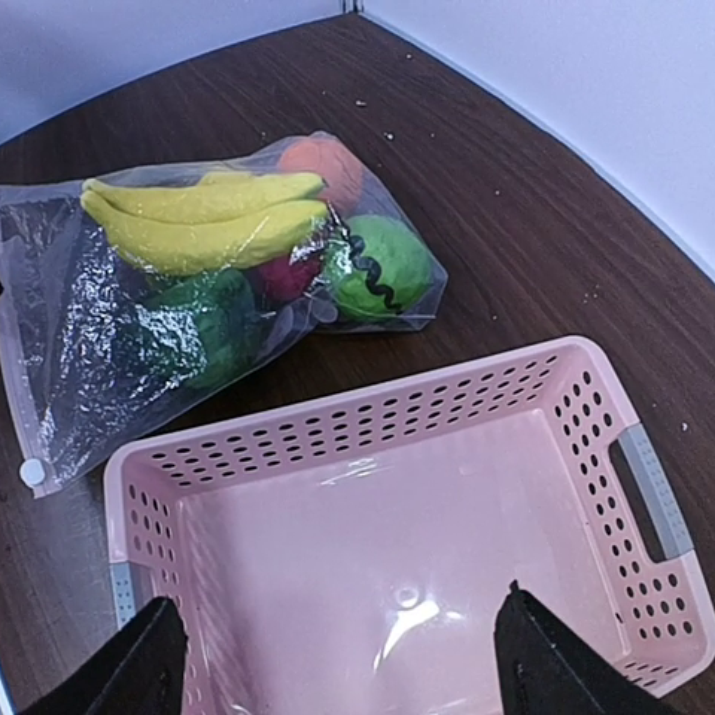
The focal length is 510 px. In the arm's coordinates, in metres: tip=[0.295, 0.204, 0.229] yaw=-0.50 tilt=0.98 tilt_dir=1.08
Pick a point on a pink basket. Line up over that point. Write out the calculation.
Pink basket: pixel (337, 542)
Where the gripper would land: (349, 637)
Offset right in the picture ≈ -0.006 m
Offset up in the picture ≈ 0.062 m
Picture right, in the arm's axes = (cos(yaw), sin(yaw)) = (cos(-0.50), sin(-0.50)) = (0.878, -0.479)
Picture up, in the arm's axes = (-sin(yaw), cos(yaw)) = (0.479, 0.878)
Move = offset right × picture right + offset up × picture up = -0.006 × (0.878, -0.479) + 0.062 × (0.479, 0.878) = (0.024, 0.057) m
Target = tip + move = (0.295, 0.204) + (0.024, 0.057) = (0.319, 0.261) m
Length of the move = √(0.024² + 0.057²) = 0.062 m
Lined up to begin with (within 0.02 m)? 0.062 ≥ 0.02, so no
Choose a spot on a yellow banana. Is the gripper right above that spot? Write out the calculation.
Yellow banana: pixel (172, 249)
Where the gripper would land: (349, 637)
Offset right in the picture ≈ -0.108 m
Offset up in the picture ≈ 0.225 m
Picture right, in the arm's axes = (cos(yaw), sin(yaw)) = (cos(-0.50), sin(-0.50)) = (0.878, -0.479)
Picture up, in the arm's axes = (-sin(yaw), cos(yaw)) = (0.479, 0.878)
Move = offset right × picture right + offset up × picture up = -0.108 × (0.878, -0.479) + 0.225 × (0.479, 0.878) = (0.013, 0.249) m
Target = tip + move = (0.295, 0.204) + (0.013, 0.249) = (0.308, 0.453) m
Length of the move = √(0.013² + 0.249²) = 0.249 m
Lined up (within 0.02 m)? 0.249 ≥ 0.02, so no
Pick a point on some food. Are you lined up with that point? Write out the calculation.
Food: pixel (377, 271)
Where the gripper would land: (349, 637)
Offset right in the picture ≈ 0.025 m
Offset up in the picture ≈ 0.221 m
Picture right, in the arm's axes = (cos(yaw), sin(yaw)) = (cos(-0.50), sin(-0.50)) = (0.878, -0.479)
Picture up, in the arm's axes = (-sin(yaw), cos(yaw)) = (0.479, 0.878)
Move = offset right × picture right + offset up × picture up = 0.025 × (0.878, -0.479) + 0.221 × (0.479, 0.878) = (0.128, 0.182) m
Target = tip + move = (0.295, 0.204) + (0.128, 0.182) = (0.423, 0.386) m
Length of the move = √(0.128² + 0.182²) = 0.223 m
Lined up (within 0.02 m)? 0.223 ≥ 0.02, so no
